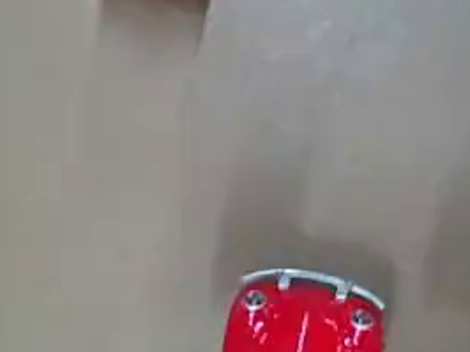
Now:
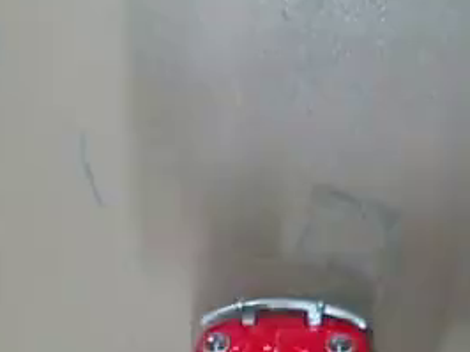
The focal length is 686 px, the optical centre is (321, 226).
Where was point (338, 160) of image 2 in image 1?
out of view
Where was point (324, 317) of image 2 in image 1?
on the gripper
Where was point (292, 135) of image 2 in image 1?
out of view
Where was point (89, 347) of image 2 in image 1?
out of view
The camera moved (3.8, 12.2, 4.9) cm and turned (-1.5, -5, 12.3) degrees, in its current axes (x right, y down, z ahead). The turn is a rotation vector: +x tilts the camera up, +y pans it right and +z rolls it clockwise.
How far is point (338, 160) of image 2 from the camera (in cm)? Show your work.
In image 1: out of view, so can't triangulate
Depth by eye ≈ 17.6 cm
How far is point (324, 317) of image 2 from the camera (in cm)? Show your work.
In image 1: it moves with the camera, so can't triangulate
Depth by eye ≈ 15.6 cm
